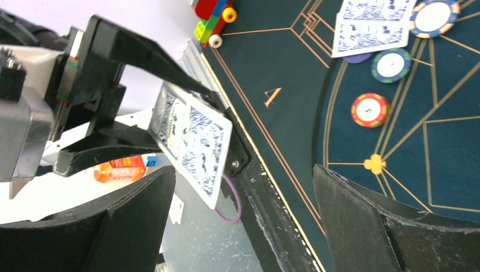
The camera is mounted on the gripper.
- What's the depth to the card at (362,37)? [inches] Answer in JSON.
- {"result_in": 12.1}
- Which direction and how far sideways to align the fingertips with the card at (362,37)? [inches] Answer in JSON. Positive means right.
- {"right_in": 6.0}
